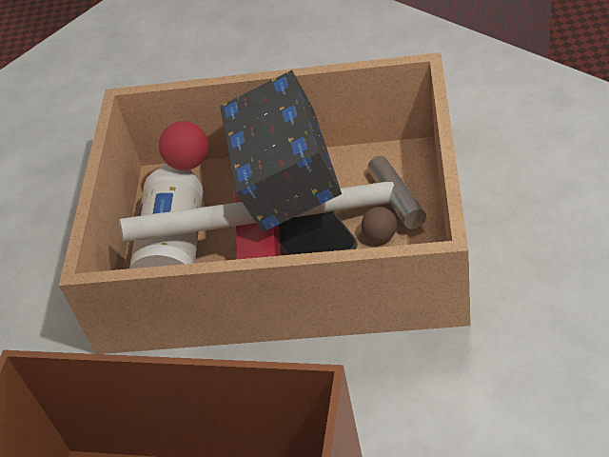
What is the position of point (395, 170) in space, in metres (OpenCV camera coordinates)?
(0.106, -0.067, 1.097)

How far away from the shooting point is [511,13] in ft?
6.31

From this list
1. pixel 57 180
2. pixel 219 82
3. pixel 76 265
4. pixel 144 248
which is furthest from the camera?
pixel 57 180

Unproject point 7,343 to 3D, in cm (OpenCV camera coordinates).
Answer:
(-33.0, 12.7, 104.3)

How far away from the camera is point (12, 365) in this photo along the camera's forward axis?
2.698 feet

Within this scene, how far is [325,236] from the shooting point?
104.2 centimetres

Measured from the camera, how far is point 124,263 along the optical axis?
1.09 metres

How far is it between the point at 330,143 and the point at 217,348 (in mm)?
317

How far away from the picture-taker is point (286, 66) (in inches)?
51.20

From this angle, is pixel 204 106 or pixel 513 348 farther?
pixel 204 106

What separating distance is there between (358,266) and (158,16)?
27.30 inches

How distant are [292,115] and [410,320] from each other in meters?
0.25

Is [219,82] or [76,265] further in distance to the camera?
[219,82]

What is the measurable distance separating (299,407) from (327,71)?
43.9 centimetres

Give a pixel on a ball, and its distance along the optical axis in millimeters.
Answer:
(379,225), 1029 millimeters

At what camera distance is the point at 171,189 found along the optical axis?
3.495 ft

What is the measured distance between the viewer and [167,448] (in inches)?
35.44

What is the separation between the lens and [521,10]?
1953mm
